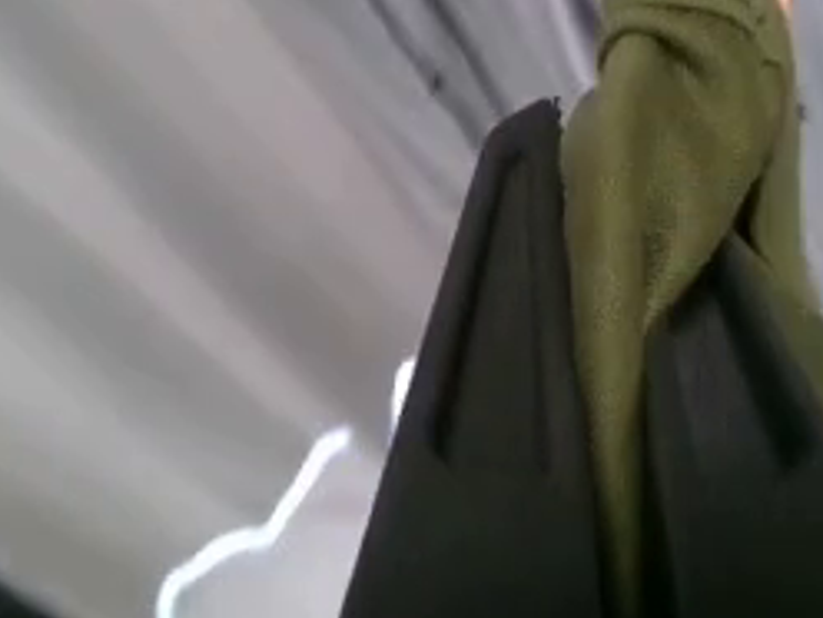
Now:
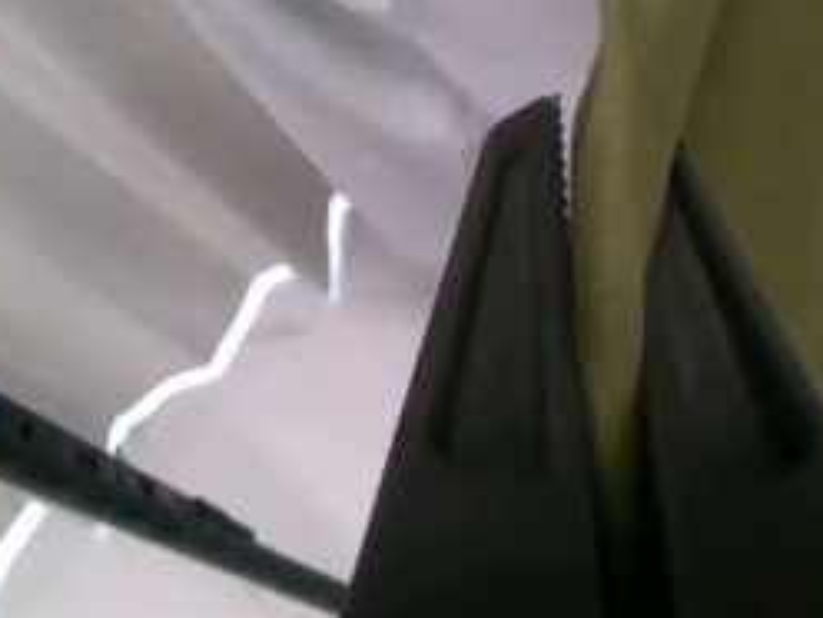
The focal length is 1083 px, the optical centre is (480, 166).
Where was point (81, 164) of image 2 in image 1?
[162, 325]
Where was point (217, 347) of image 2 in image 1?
[274, 508]
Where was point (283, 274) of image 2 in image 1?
[344, 437]
